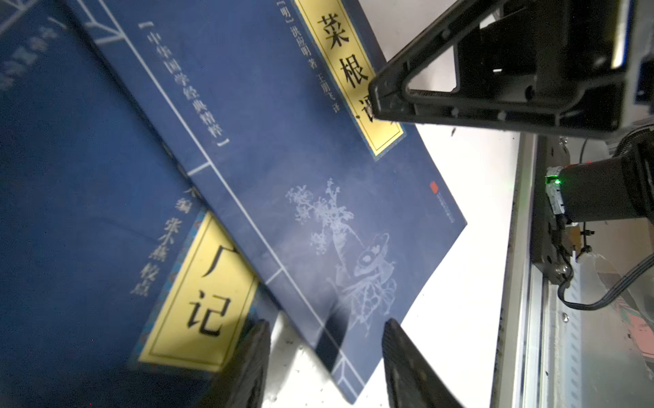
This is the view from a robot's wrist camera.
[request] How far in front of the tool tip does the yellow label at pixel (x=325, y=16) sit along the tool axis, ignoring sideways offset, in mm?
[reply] About 94 millimetres, forward only.
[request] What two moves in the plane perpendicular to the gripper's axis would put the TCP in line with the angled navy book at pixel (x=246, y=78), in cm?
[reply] Move the gripper 3.4 centimetres to the left and 8.7 centimetres up.
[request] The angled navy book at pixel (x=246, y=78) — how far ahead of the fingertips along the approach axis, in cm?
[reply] I'd say 4.9 centimetres.
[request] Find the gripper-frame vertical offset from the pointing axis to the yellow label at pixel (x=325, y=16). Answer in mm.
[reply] The TCP, moving up or down in the tool frame to center on the yellow label at pixel (x=325, y=16), needs to go 116 millimetres up.
